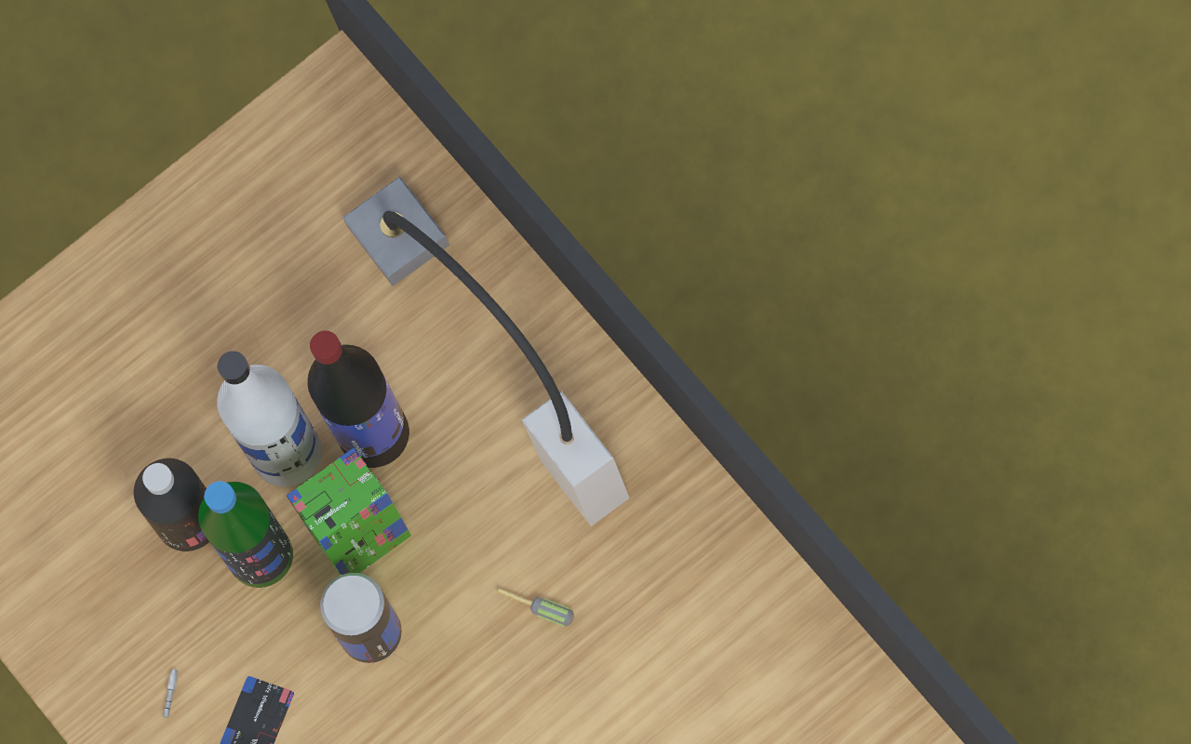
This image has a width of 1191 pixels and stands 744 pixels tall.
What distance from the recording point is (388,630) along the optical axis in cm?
491.1

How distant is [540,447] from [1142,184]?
4.124 ft

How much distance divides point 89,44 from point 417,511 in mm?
1313

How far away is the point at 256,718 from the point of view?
496.8 centimetres

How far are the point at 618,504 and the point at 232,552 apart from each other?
0.410 metres

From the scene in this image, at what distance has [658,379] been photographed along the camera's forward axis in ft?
16.242

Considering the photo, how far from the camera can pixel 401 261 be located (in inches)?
199.53

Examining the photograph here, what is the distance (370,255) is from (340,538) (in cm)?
35.6

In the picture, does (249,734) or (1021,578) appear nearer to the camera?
(249,734)

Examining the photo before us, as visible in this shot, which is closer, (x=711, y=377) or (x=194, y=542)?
(x=194, y=542)

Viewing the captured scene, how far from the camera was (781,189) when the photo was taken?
19.474 ft

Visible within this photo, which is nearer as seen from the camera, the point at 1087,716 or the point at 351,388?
the point at 351,388

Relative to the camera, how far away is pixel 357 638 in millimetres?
4874

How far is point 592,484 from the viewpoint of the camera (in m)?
4.881

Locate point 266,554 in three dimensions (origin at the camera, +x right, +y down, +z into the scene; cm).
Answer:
(-33.9, 18.9, 492.6)

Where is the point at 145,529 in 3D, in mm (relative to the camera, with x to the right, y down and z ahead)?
(-475, 167, 5047)

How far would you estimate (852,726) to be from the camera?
489.0 centimetres
